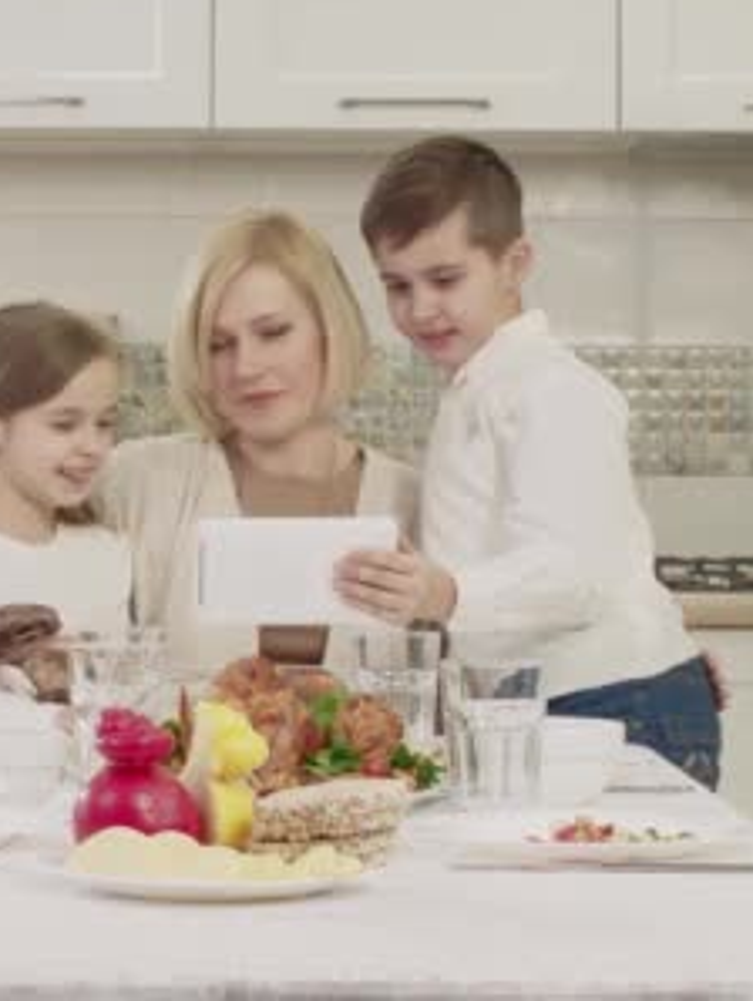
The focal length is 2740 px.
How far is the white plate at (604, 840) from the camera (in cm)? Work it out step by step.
Endpoints: (451, 843), (749, 841)
Actual span ≈ 19.6 cm
Span in pixels = √((749 - 451)² + (843 - 841)²) = 298 px
Depth = focal length × actual span / span in pixels = 2740 × 19.6 / 298 = 180.2 cm
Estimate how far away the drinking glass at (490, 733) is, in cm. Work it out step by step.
Endpoints: (496, 661), (496, 806)
Actual span ≈ 10.7 cm
Span in pixels = 806 - 661 = 145 px
Depth = focal length × actual span / span in pixels = 2740 × 10.7 / 145 = 202.2 cm
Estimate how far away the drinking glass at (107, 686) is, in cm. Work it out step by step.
Endpoints: (87, 638), (87, 782)
Actual span ≈ 10.9 cm
Span in pixels = 782 - 638 = 144 px
Depth = focal length × actual span / span in pixels = 2740 × 10.9 / 144 = 207.4 cm
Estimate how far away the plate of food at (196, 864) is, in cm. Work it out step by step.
Endpoints: (63, 859), (360, 882)
Actual span ≈ 17.9 cm
Span in pixels = √((360 - 63)² + (882 - 859)²) = 298 px
Depth = focal length × actual span / span in pixels = 2740 × 17.9 / 298 = 164.6 cm
